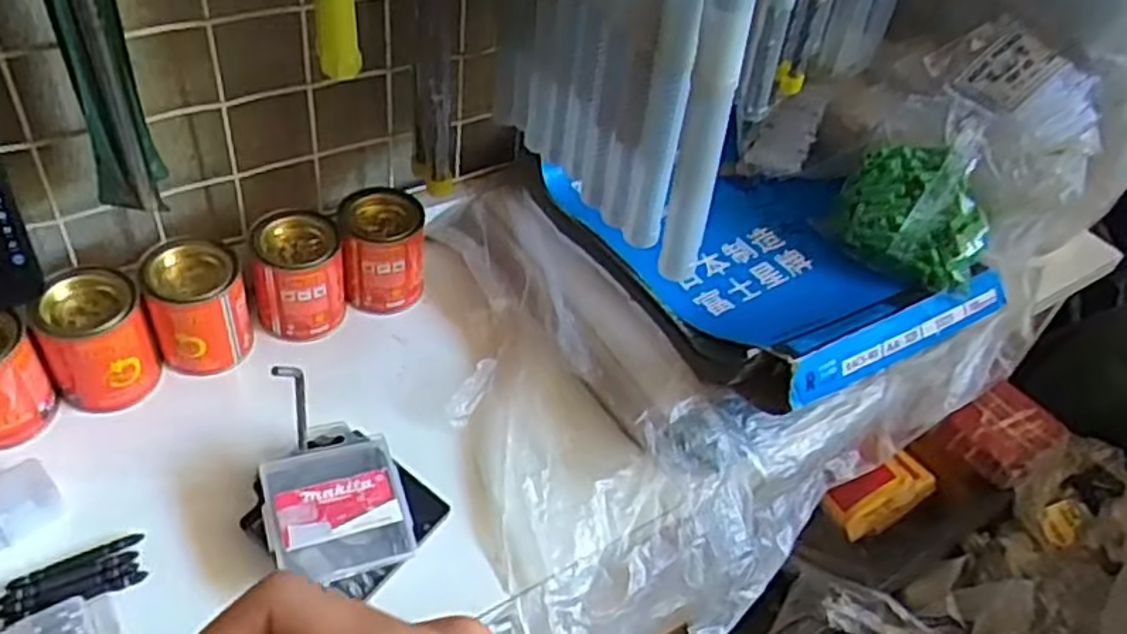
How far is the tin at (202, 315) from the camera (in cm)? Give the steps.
Edge pixels: (196, 239), (196, 376)
True span ≈ 8.3 cm
Apparent span = 376 - 239 = 137 px
Focal length ≈ 850 px
Distance from the camera = focal length · true span / apparent span = 850 · 8.3 / 137 = 51.5 cm
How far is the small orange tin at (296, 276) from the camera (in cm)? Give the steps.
Edge pixels: (296, 209), (296, 342)
True span ≈ 8.6 cm
Apparent span = 342 - 209 = 133 px
Distance from the camera = focal length · true span / apparent span = 850 · 8.6 / 133 = 55.0 cm
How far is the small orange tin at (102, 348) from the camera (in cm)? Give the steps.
Edge pixels: (69, 268), (116, 411)
True span ≈ 8.6 cm
Apparent span = √((116 - 69)² + (411 - 268)²) = 151 px
Distance from the camera = focal length · true span / apparent span = 850 · 8.6 / 151 = 48.4 cm
